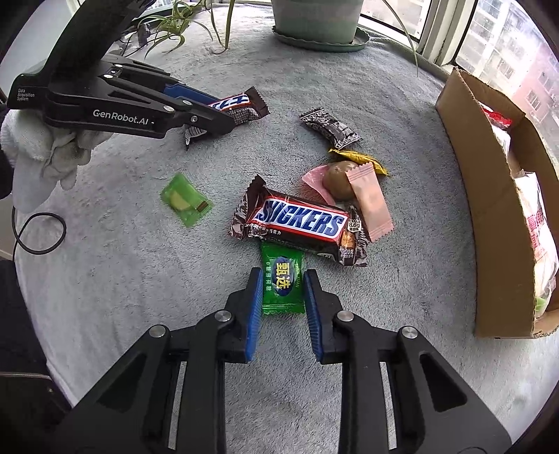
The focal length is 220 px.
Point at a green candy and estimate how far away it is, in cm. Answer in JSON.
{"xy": [282, 262], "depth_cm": 12.4}
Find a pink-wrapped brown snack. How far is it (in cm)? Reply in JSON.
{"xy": [363, 182], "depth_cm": 12.7}
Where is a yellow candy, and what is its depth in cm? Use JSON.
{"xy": [356, 156], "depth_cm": 13.3}
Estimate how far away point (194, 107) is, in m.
0.128
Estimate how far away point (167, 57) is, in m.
0.254
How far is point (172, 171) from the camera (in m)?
0.159
